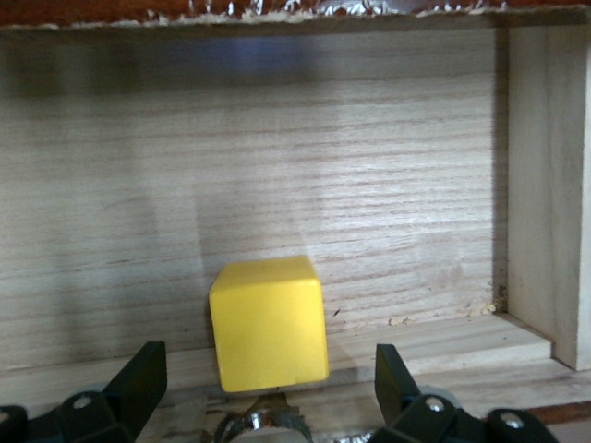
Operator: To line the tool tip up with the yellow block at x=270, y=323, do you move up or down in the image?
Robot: Up.
